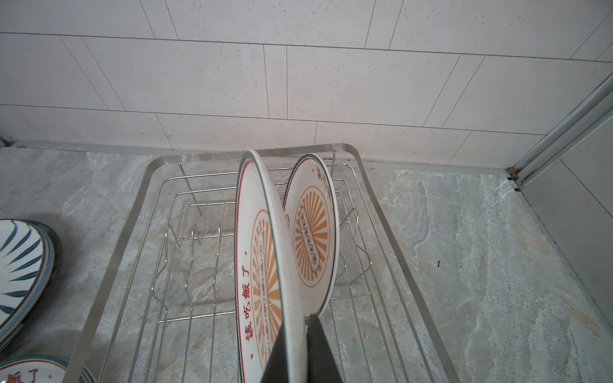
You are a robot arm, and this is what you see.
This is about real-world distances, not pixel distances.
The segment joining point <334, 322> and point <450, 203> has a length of 12.4 inches.
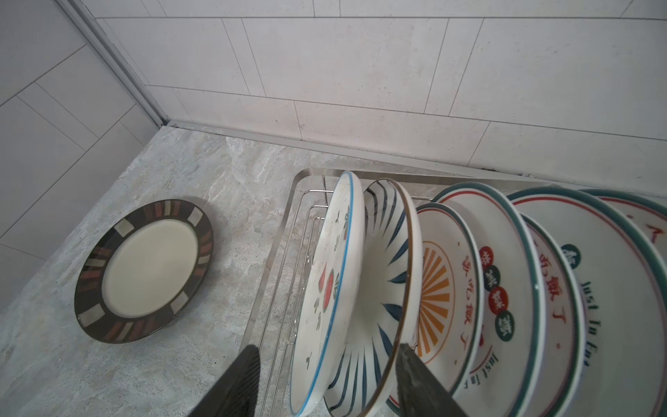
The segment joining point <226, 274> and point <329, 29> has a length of 14.7 inches.
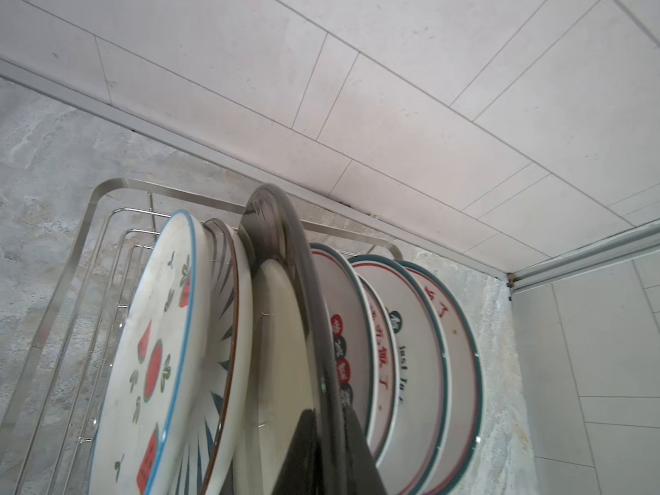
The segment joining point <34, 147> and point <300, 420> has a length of 16.9 inches.
